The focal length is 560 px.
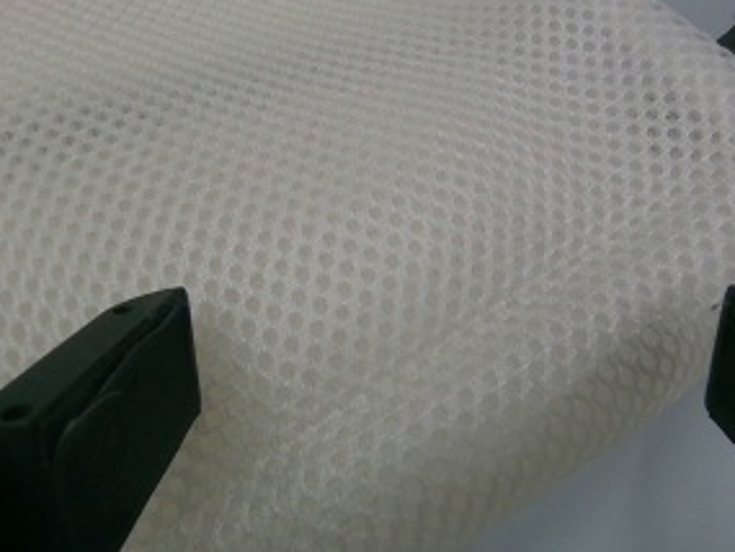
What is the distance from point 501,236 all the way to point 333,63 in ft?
0.265

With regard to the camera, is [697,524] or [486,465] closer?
[486,465]

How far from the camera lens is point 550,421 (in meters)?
0.104

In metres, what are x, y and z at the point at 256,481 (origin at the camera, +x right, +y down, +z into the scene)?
(-0.020, 0.037, 0.101)

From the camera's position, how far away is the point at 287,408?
0.337 feet

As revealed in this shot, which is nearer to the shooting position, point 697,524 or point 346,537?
point 346,537

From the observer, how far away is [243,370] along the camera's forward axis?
10.6cm

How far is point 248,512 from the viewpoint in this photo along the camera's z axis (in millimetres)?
100

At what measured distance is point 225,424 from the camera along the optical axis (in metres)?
0.103

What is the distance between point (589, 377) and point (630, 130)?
2.77 inches

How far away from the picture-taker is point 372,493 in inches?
3.85

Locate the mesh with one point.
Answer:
(393, 223)

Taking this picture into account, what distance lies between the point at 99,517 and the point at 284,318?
50 mm

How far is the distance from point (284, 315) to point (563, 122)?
9.1 centimetres

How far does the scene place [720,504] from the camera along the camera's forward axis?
0.150 meters

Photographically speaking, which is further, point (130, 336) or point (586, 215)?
point (586, 215)

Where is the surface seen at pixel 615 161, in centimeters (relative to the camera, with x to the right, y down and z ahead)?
(6.1, -2.8, 13.4)

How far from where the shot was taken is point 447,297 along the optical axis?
118 millimetres
